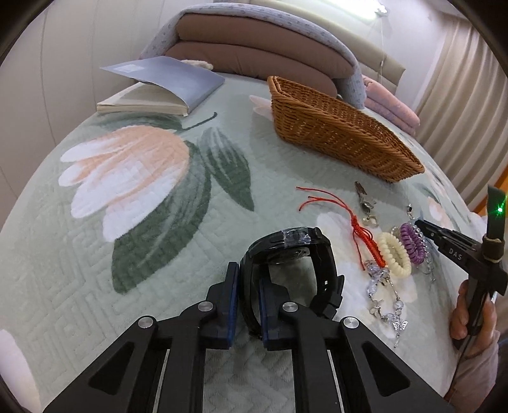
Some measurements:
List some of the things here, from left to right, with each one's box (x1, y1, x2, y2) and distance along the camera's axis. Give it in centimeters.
1. open book: [97, 56, 225, 116]; 22.9 cm
2. brown wicker basket: [268, 76, 424, 182]; 19.5 cm
3. red string bracelet: [296, 186, 386, 270]; 15.4 cm
4. silver metal clasp: [355, 181, 378, 227]; 19.8 cm
5. folded pink blanket: [363, 76, 420, 128]; 91.2 cm
6. folded pink blanket: [365, 97, 416, 137]; 99.2 cm
7. silver charm bracelet: [365, 260, 408, 348]; 14.3 cm
8. cream coil hair tie: [376, 232, 412, 278]; 15.5 cm
9. purple coil hair tie: [400, 223, 425, 265]; 18.4 cm

